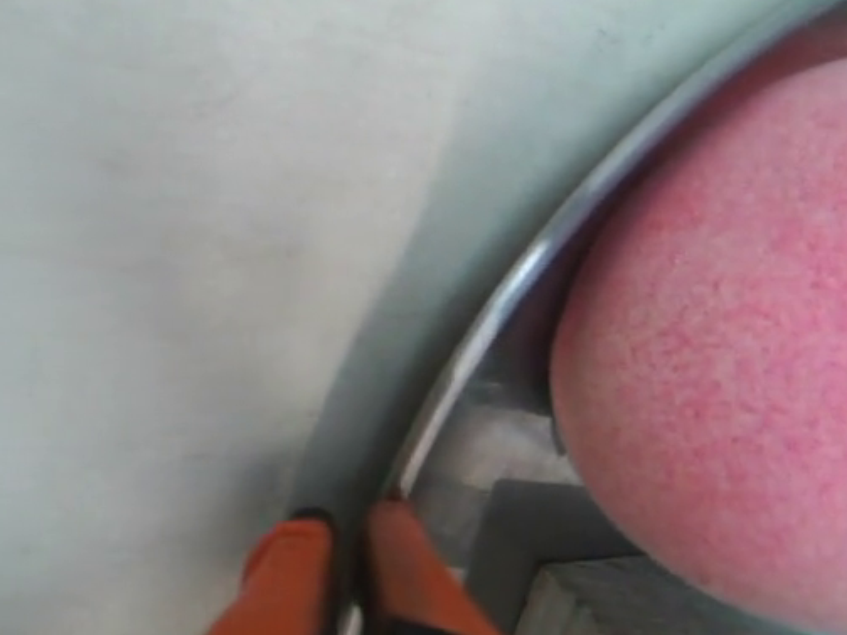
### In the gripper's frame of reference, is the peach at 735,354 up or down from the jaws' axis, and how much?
Up 3.9 centimeters

